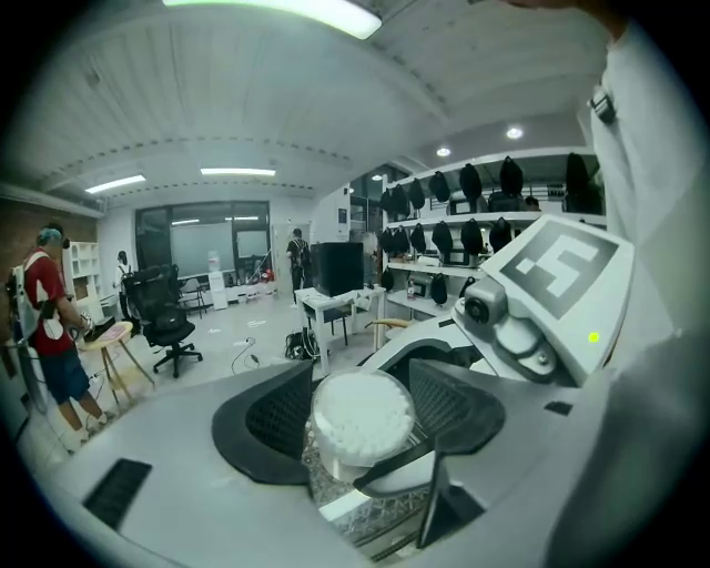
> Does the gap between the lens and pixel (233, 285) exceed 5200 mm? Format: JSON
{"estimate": false}
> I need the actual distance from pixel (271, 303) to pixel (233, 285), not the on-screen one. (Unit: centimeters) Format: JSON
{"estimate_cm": 122.1}
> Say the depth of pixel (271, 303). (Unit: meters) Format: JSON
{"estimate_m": 3.498}
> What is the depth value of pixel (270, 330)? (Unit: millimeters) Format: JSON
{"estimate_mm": 2316}
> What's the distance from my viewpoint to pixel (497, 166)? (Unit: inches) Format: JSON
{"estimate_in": 33.7}
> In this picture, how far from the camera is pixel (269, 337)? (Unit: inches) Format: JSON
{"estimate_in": 82.7}
